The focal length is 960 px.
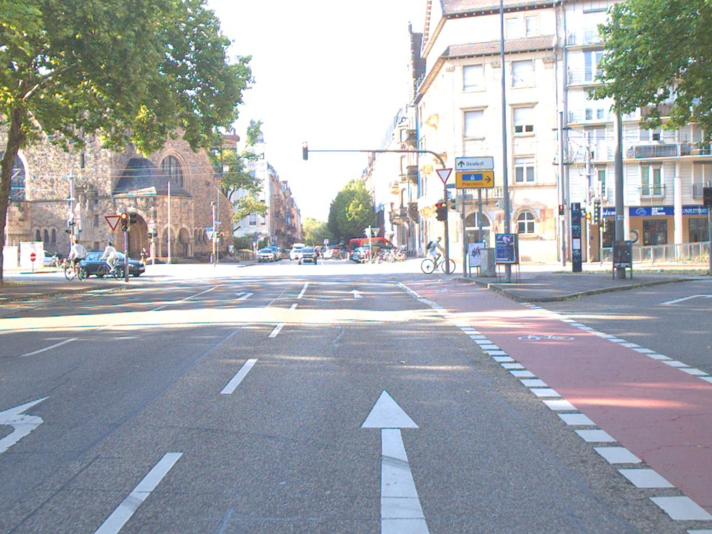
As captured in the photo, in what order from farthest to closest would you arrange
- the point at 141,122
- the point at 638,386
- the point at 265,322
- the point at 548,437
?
the point at 141,122 → the point at 265,322 → the point at 638,386 → the point at 548,437

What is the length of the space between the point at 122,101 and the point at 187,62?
533cm

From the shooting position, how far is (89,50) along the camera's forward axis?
31822mm

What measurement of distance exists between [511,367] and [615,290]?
16.3 meters

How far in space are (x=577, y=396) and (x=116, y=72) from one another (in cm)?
2742

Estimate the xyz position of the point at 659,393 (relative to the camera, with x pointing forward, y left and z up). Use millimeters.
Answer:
(9652, -3075, -1223)

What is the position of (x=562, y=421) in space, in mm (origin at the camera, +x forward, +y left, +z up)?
(8245, -1780, -1264)

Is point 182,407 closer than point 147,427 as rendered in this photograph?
No

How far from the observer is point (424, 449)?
7063mm

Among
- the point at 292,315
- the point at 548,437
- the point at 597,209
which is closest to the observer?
the point at 548,437

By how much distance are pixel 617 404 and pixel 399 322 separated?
9.32 meters

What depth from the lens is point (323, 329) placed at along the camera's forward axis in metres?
17.0

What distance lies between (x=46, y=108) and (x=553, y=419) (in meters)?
43.1

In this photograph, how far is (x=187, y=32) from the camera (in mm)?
41268

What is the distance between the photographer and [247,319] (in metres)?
19.4

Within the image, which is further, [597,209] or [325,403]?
[597,209]

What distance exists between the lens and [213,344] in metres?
14.6

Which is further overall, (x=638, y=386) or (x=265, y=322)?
(x=265, y=322)

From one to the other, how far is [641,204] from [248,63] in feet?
130

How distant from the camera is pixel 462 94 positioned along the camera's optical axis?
244 ft

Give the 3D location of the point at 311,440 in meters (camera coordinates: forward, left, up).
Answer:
(7.42, 0.34, -1.27)

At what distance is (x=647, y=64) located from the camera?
1080 inches

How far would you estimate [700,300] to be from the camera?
22723mm
